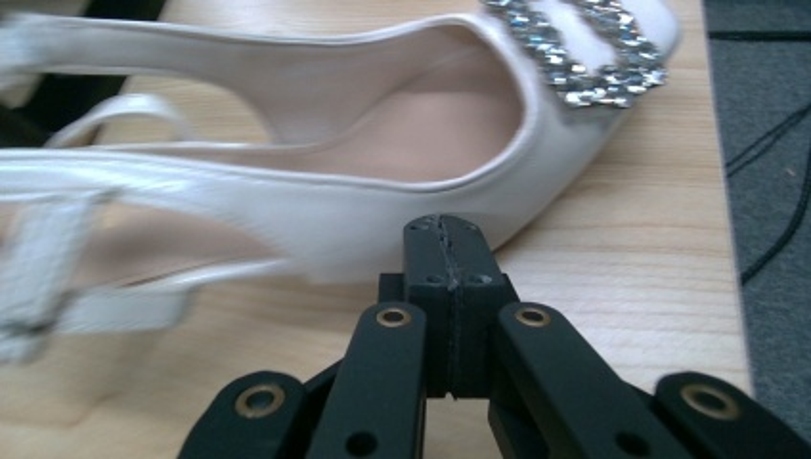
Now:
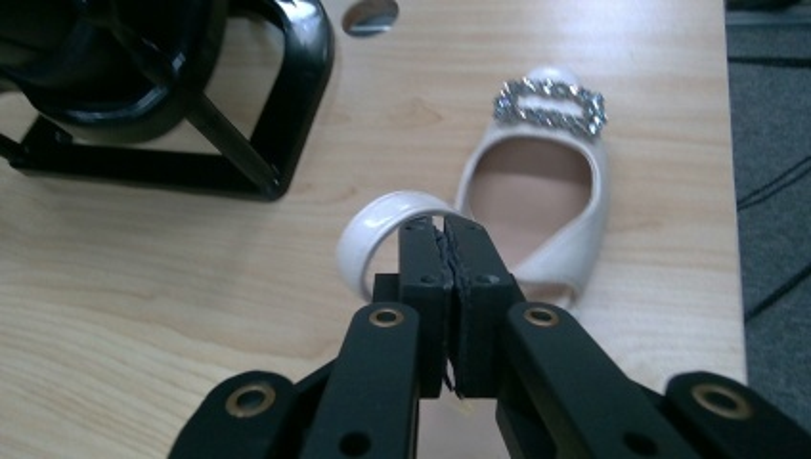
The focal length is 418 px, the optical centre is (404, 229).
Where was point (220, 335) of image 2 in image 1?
out of view
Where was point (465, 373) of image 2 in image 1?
on the gripper
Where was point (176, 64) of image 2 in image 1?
out of view
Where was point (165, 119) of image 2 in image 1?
out of view
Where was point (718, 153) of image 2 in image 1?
[692, 81]
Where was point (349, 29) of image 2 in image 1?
out of view
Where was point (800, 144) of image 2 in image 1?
[760, 120]
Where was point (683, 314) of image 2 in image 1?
[653, 329]
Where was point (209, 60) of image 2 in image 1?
out of view
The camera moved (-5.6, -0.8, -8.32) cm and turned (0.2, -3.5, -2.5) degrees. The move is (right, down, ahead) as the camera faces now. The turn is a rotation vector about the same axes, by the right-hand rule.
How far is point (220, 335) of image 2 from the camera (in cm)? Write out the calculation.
Same point in image 1: out of view, so can't triangulate
Depth by eye ≈ 25.4 cm
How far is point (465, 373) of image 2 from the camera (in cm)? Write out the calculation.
Same point in image 1: it moves with the camera, so can't triangulate
Depth by eye ≈ 8.1 cm
